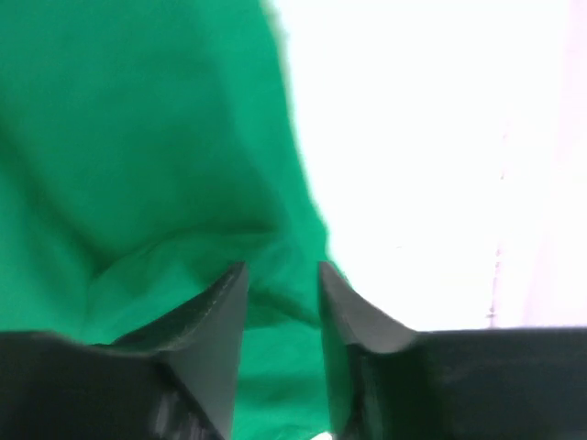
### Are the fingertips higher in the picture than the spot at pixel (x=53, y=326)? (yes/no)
yes

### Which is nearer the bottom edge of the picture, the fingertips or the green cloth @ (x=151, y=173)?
the fingertips

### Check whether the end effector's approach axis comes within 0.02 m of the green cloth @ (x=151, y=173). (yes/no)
no

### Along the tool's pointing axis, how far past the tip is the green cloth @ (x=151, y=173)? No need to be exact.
0.02 m

